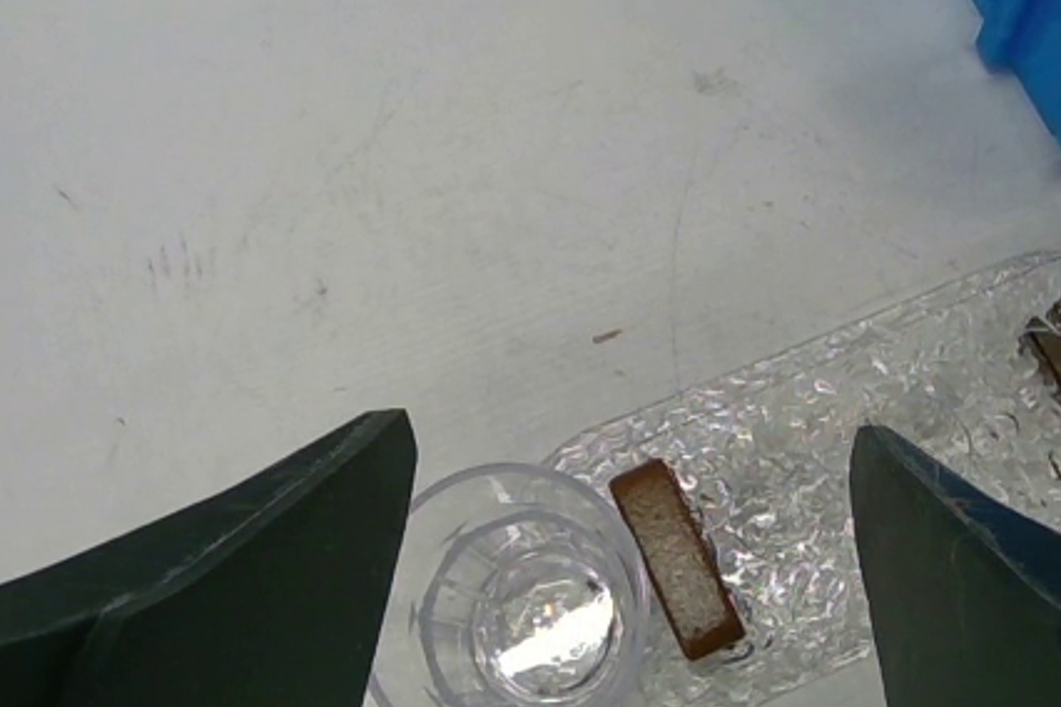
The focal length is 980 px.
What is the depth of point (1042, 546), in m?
0.10
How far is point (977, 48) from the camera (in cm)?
43.6
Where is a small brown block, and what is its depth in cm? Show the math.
Position in the image: (678, 556)
Edge pixels: (638, 469), (718, 648)
Apparent size = √((718 − 638)² + (648 − 469)²) = 196 px
Actual size ≈ 5.7 cm
Distance from the camera = focal length × actual size / apparent size = 980 × 5.7 / 196 = 28.5 cm
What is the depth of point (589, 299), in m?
0.41
